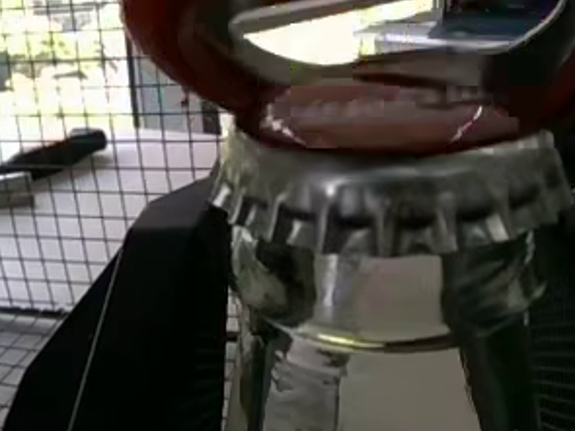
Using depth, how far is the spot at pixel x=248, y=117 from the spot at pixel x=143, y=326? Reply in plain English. It comes to 2.1 cm.
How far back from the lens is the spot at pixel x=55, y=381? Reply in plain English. 6.7 cm from the camera.
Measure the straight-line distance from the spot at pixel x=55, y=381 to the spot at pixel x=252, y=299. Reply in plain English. Estimated: 2.0 cm.
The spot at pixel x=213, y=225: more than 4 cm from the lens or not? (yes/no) yes
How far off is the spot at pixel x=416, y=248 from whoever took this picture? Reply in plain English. Around 7.0 cm.
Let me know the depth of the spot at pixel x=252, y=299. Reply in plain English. The depth is 7.7 cm.
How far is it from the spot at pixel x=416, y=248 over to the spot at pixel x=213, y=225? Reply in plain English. Roughly 2.3 cm.
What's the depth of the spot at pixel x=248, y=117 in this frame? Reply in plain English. Depth: 6.8 cm.
